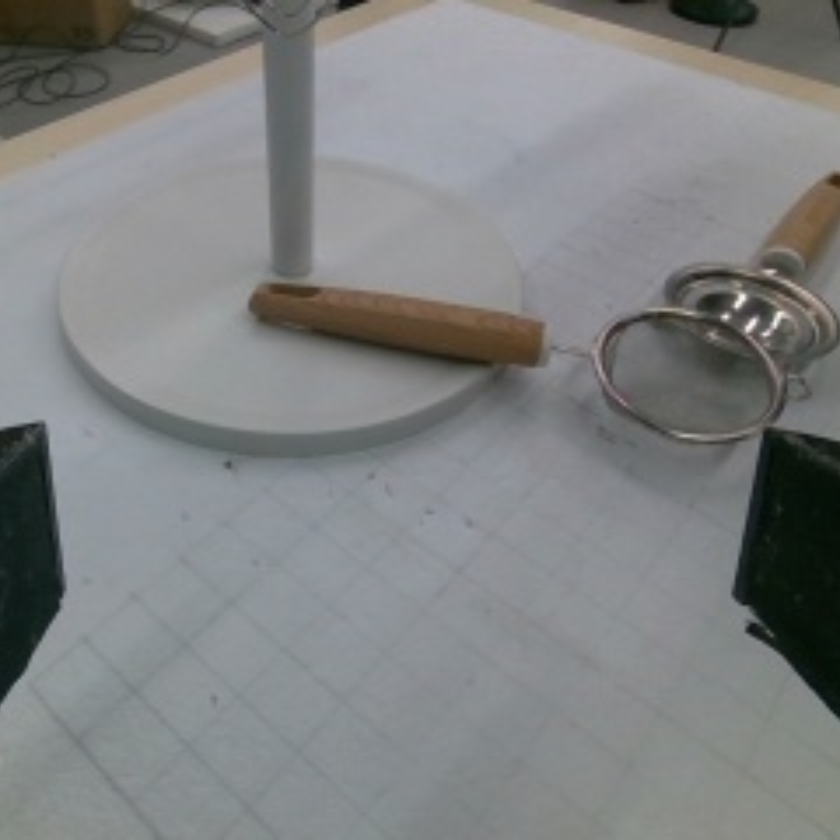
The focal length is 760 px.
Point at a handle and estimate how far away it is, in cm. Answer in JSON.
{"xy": [453, 330], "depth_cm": 29.7}
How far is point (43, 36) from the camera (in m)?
2.075
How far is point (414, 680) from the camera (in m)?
0.226
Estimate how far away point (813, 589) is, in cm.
8.2
